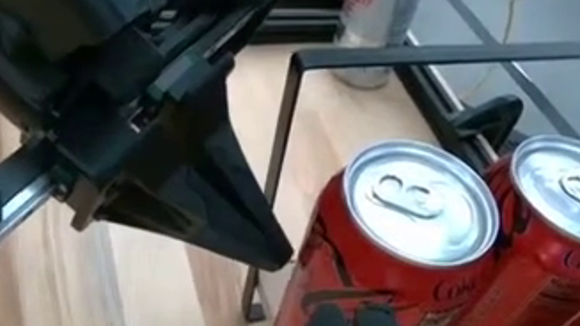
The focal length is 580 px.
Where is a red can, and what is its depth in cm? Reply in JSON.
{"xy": [399, 240], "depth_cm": 18.1}
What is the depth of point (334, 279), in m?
0.199
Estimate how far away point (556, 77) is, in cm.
222.8
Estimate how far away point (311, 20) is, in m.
0.525
